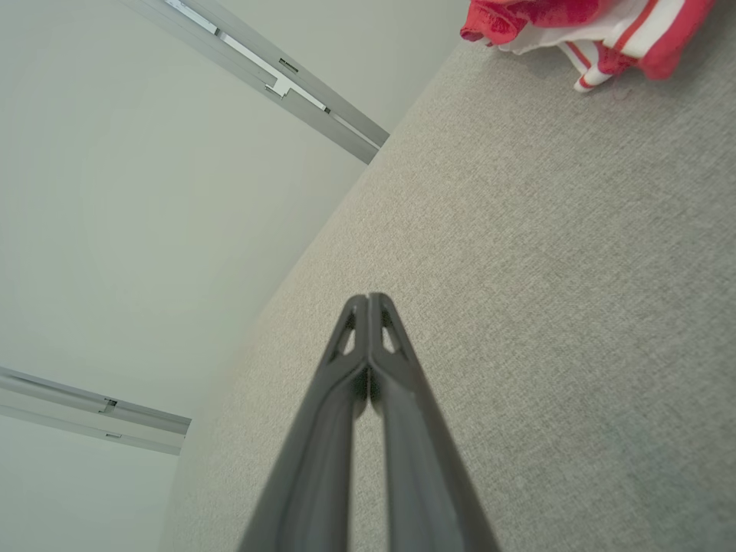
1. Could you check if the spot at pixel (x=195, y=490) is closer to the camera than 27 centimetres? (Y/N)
N.
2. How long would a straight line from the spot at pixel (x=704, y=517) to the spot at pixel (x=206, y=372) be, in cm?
I'd say 110.8 centimetres.
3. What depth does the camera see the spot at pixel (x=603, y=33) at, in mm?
Looks like 160 millimetres.
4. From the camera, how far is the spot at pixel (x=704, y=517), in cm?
11.4 centimetres from the camera.
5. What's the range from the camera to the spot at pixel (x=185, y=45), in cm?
Estimated at 60.3 centimetres.
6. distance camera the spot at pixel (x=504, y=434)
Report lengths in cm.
Looks like 16.8 centimetres.
